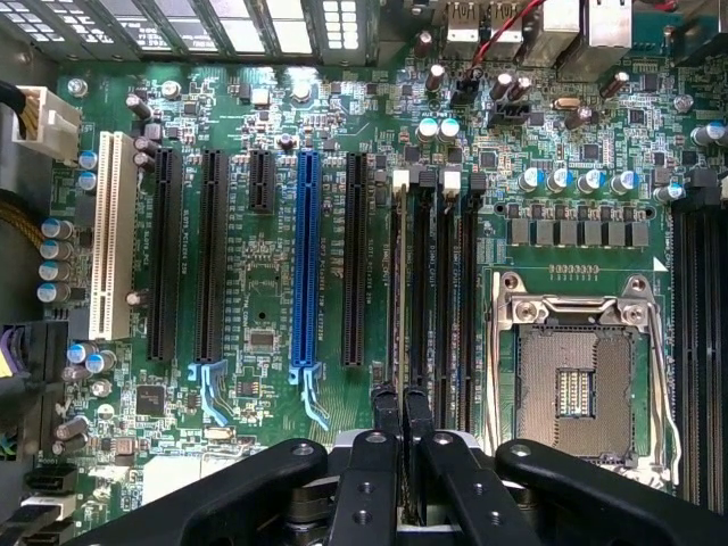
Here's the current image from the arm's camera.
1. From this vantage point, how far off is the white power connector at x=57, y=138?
approx. 18.2 cm
